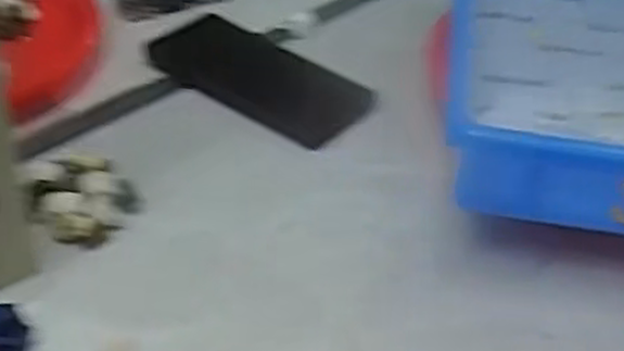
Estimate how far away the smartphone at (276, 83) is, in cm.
62.0
